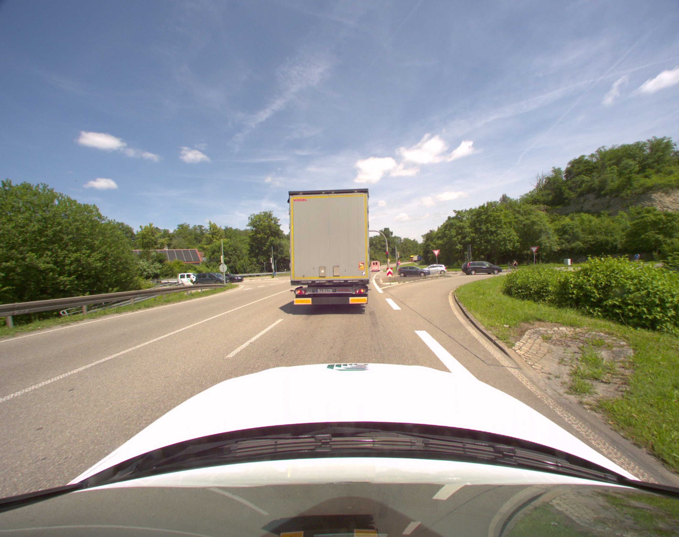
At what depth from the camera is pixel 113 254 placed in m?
17.8

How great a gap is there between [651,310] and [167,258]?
65.1 metres

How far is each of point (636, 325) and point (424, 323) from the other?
4.55 meters

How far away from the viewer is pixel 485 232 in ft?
163

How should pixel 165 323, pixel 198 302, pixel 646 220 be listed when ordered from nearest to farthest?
1. pixel 165 323
2. pixel 198 302
3. pixel 646 220

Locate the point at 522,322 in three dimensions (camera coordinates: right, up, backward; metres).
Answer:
(4.04, -1.24, -5.77)

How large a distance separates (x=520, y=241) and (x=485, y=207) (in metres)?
11.2

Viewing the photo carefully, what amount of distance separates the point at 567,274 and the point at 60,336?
43.7 feet

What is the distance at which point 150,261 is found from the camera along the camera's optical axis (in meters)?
49.8

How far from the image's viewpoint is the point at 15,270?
13.0 meters

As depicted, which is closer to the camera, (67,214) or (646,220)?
(67,214)

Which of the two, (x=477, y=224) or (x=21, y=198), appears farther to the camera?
(x=477, y=224)

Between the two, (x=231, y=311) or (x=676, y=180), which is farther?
(x=676, y=180)

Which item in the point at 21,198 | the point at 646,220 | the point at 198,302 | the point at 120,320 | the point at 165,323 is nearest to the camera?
the point at 165,323

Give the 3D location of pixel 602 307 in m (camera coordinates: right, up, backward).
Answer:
(6.32, -0.98, -6.21)

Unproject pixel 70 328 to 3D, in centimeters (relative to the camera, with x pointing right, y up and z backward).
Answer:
(-773, -172, -717)

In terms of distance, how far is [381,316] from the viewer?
307 inches

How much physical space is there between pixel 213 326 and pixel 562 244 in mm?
74786

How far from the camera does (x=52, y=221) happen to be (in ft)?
48.1

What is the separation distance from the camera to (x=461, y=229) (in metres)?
52.5

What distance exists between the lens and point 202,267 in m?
61.0

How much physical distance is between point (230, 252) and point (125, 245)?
148 ft

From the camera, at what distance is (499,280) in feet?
61.2
